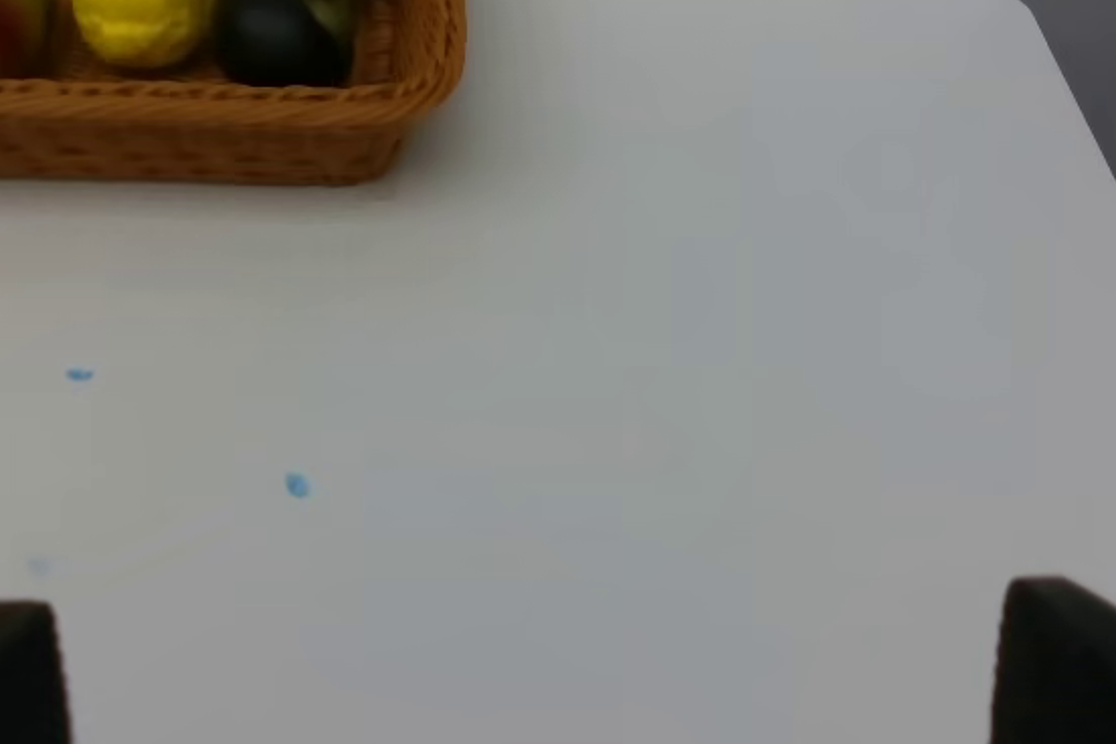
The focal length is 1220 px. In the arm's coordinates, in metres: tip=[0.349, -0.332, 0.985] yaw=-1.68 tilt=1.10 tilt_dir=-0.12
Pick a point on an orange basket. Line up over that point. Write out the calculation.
Orange basket: at (150, 134)
Going straight down, the gripper lands: below the image
Gap right in the image ≈ -0.141 m
Gap up in the image ≈ 0.341 m
Image right, in the arm's axes = (cos(yaw), sin(yaw)) = (cos(-1.68), sin(-1.68)) = (-0.109, -0.994)
Image up, in the arm's axes = (-sin(yaw), cos(yaw)) = (0.994, -0.109)
Move = gap right · image right + gap up · image up = -0.141 · (-0.109, -0.994) + 0.341 · (0.994, -0.109) = (0.354, 0.103) m
Goal = tip + move = (0.349, -0.332) + (0.354, 0.103) = (0.703, -0.229) m
Length of the move = √(0.354² + 0.103²) = 0.369 m
Lined up already (within 0.02 m)? 0.369 ≥ 0.02, so no
